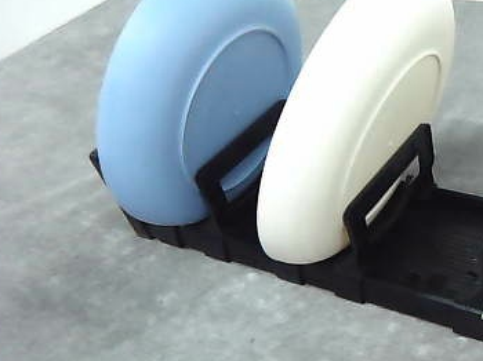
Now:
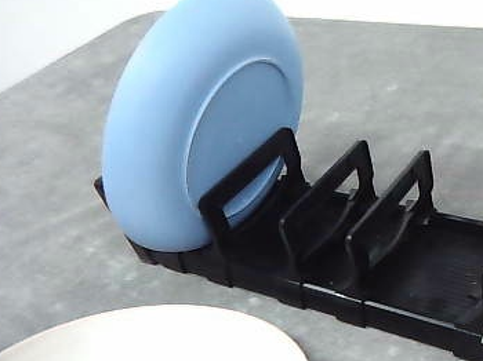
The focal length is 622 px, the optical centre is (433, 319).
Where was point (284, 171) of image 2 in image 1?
hidden
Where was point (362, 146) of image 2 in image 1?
hidden
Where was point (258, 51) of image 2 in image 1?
[256, 20]
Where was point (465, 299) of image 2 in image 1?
[465, 275]
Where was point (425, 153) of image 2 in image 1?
[426, 128]
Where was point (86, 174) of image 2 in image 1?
[81, 147]
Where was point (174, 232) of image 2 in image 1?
[171, 205]
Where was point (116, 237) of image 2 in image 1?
[112, 211]
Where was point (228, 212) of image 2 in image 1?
[225, 186]
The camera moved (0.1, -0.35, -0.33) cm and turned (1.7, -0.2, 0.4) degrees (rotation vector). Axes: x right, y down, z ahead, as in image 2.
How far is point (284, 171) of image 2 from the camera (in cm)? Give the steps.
Match in image 1: hidden, so can't triangulate
Depth ~ 52.4 cm
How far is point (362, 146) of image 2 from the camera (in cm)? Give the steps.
Match in image 1: hidden, so can't triangulate
Depth ~ 45.8 cm
